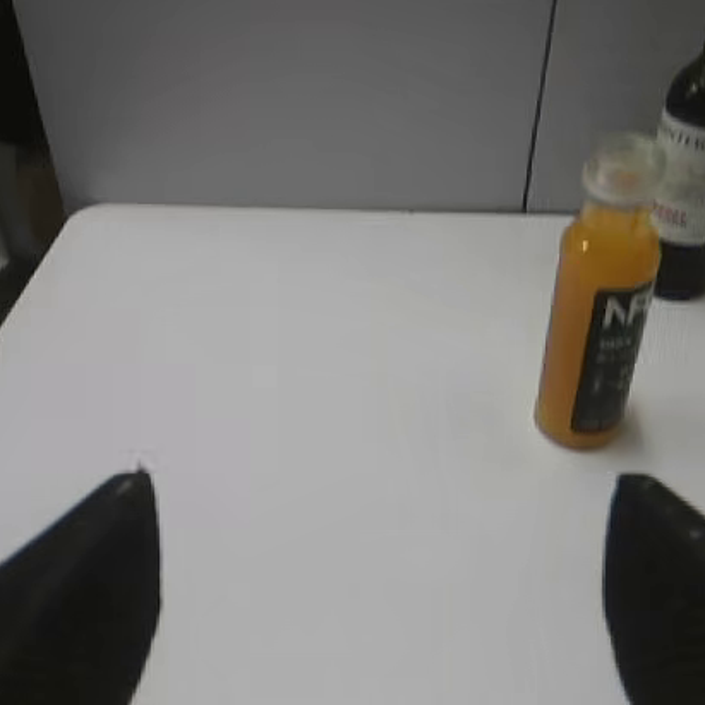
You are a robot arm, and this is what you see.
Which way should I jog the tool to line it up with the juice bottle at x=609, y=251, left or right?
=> right
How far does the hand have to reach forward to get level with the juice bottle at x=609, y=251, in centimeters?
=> 33.3
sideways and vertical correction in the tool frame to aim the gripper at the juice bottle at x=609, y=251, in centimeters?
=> 12.6 right, 5.5 down
